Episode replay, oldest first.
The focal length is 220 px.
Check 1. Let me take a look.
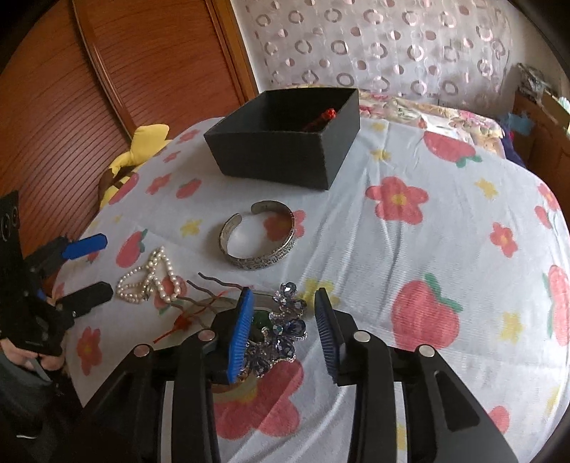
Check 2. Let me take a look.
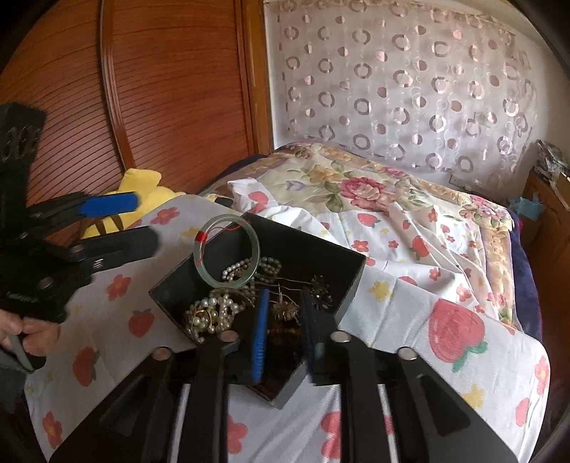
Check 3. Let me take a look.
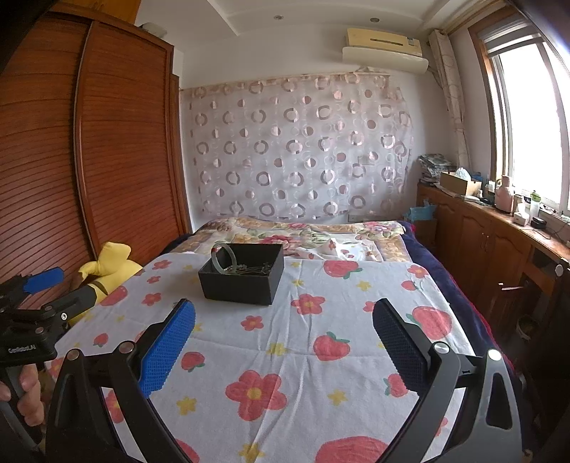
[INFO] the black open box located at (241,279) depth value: 34.2 centimetres
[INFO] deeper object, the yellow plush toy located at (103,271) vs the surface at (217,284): the yellow plush toy located at (103,271)
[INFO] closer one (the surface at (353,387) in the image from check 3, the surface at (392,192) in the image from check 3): the surface at (353,387) in the image from check 3
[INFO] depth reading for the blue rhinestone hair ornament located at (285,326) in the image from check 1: 11.2 centimetres
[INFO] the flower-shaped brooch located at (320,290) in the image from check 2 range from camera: 19.3 centimetres
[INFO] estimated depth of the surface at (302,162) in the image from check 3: 203.9 centimetres
